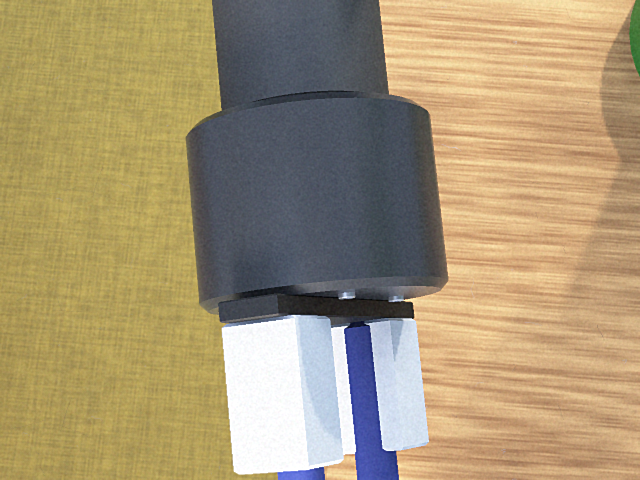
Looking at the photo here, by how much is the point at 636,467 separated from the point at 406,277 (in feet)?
1.11

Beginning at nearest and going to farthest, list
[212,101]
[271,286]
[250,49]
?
[271,286] → [250,49] → [212,101]

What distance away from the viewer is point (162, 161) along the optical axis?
1.48 meters

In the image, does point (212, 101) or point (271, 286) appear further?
point (212, 101)

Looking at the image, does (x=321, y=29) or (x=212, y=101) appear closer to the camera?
(x=321, y=29)

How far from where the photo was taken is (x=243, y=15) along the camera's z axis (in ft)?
1.16

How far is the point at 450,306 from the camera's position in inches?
25.35

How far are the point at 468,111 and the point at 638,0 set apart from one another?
0.383 ft

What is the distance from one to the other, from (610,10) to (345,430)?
16.07 inches

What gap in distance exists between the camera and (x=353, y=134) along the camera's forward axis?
1.089ft

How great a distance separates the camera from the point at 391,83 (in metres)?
0.68

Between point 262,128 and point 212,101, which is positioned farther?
point 212,101

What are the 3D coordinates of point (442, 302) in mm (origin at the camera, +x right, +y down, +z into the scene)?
(67, 34, 644)

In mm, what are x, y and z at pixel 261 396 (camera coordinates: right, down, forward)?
(-16, 43, 323)

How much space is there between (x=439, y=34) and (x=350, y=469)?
0.843 ft

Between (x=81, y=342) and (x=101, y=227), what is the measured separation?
145mm

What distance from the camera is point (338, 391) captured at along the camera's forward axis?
0.38 metres

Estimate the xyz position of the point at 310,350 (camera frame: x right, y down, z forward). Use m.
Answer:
(-0.003, 0.030, 0.325)

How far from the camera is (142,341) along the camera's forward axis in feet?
4.64

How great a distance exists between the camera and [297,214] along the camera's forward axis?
0.33 metres

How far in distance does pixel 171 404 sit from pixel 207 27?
49.2cm

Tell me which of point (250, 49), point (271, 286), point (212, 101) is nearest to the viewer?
point (271, 286)

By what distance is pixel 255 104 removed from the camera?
33.5cm
